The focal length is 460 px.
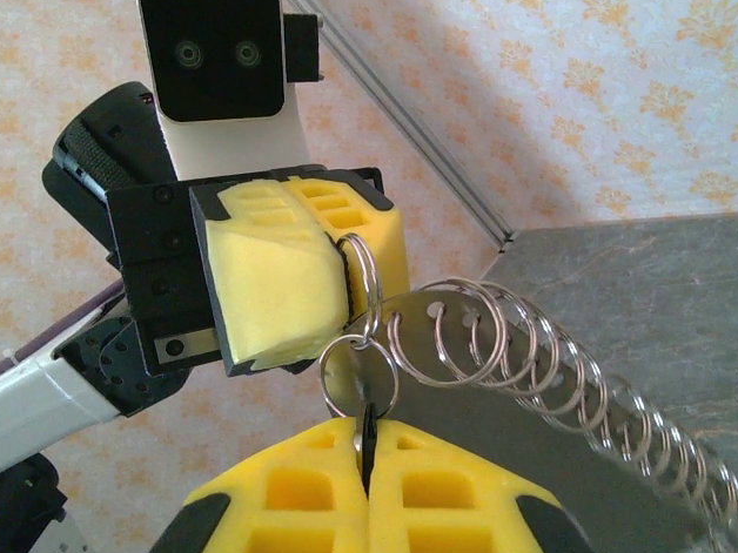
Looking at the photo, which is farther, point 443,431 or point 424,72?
point 424,72

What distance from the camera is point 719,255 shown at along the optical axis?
0.499 meters

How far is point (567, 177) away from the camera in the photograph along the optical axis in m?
0.691

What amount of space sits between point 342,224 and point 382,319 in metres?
0.031

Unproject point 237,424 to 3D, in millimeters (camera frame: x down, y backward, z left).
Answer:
(255, -792, 225)

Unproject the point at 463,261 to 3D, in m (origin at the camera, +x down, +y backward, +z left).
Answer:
(-0.031, -0.929, -0.191)

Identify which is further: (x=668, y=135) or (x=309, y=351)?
(x=668, y=135)

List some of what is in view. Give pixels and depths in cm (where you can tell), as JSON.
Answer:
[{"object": "keyring", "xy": [376, 278]}, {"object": "small ring", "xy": [326, 380]}, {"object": "key", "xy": [368, 427], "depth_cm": 8.6}]

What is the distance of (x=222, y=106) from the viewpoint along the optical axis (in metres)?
0.152

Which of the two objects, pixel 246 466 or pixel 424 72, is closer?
pixel 246 466

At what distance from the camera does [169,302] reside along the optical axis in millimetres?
156

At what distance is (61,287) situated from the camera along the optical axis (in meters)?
0.687

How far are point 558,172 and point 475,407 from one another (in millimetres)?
673

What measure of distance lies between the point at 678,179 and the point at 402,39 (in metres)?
0.440

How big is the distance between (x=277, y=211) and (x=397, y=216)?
0.032 meters

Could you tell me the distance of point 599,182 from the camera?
65.2 cm

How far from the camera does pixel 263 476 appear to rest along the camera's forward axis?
7.0cm

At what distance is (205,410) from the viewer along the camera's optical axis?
0.771 m
